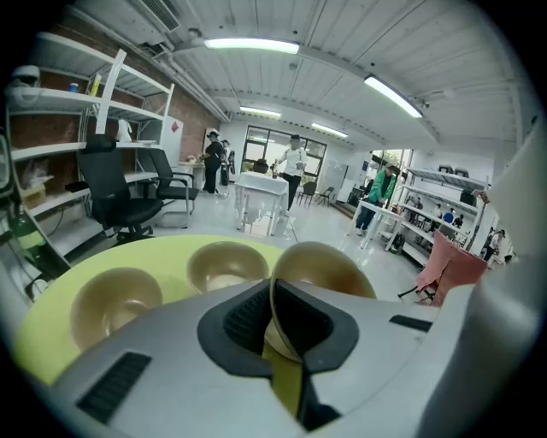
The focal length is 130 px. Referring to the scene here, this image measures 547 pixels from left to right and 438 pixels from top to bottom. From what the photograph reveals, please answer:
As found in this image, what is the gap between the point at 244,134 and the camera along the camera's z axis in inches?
184.98

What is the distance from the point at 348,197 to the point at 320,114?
3918 mm

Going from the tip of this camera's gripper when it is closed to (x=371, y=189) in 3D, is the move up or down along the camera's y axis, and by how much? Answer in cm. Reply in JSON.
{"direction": "up", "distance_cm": 60.2}

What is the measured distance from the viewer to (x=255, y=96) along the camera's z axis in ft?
9.23

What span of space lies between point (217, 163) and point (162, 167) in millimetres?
1847

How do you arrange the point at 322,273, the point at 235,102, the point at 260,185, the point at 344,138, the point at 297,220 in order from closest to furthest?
the point at 322,273 < the point at 260,185 < the point at 297,220 < the point at 235,102 < the point at 344,138

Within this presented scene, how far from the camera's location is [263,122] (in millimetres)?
4565

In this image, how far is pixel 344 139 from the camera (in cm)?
462.7

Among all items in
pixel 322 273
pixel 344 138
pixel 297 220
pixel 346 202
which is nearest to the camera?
pixel 322 273

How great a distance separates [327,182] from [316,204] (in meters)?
1.30

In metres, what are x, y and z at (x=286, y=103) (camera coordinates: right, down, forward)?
(0.407, -3.084, 2.935)

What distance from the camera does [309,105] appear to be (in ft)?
9.66

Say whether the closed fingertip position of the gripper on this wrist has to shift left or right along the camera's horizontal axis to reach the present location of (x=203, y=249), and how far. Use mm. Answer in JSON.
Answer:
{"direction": "left", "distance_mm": 115}

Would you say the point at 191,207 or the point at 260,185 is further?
the point at 191,207

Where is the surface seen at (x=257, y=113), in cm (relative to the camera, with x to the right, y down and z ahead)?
(-55.2, -390.4, 421.2)

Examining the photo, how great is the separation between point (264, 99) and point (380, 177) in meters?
3.50

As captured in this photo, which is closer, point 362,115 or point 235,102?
point 362,115

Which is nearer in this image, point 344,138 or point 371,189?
point 371,189

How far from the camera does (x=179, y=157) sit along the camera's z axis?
9.185ft

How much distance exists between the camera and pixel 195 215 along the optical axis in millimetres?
1972

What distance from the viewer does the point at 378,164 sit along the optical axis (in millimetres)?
5286

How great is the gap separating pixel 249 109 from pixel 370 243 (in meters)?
4.80

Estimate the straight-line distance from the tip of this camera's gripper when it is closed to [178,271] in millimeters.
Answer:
189

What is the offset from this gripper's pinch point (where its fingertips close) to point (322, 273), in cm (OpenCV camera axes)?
(5.3, 1.7, 3.3)

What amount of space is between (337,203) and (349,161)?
6.524ft

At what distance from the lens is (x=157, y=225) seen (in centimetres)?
142.4

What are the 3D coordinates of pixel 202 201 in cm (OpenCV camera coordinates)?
(-151.5, -29.4, 263.7)
